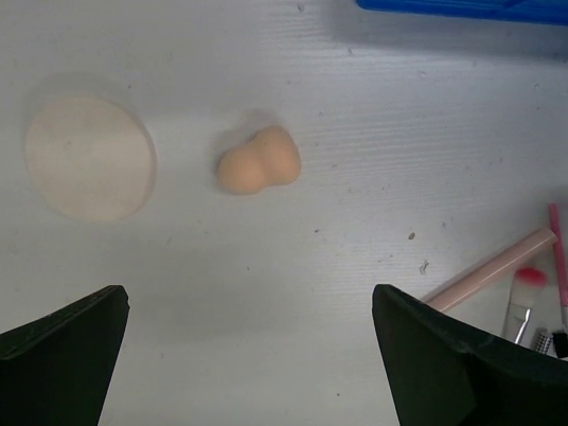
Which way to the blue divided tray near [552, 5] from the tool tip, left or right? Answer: right
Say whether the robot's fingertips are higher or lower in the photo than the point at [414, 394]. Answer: higher
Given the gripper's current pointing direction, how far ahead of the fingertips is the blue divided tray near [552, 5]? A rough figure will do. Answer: 151 millimeters
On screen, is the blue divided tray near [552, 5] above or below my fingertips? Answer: above
